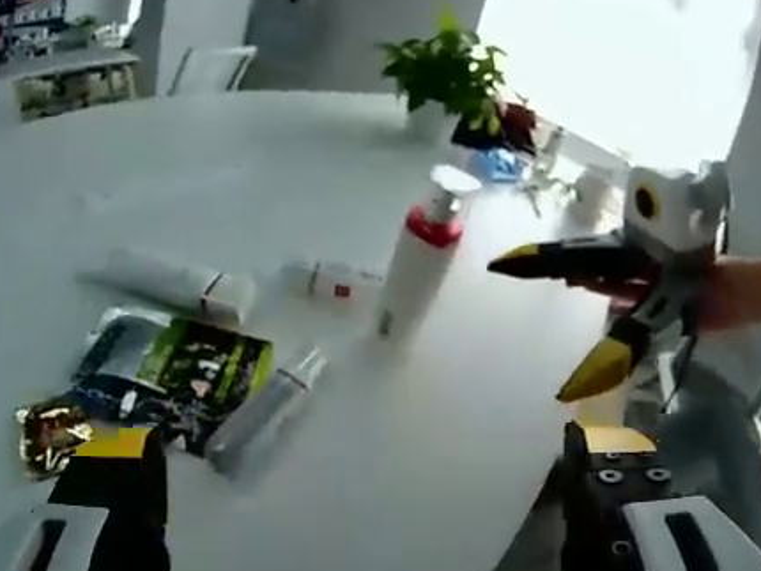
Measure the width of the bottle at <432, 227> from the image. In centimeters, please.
4.2 cm

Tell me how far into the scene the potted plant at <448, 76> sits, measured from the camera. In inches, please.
34.3 in

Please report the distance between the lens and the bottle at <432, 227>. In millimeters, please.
267 mm

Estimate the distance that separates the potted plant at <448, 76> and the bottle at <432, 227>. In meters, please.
0.790 m

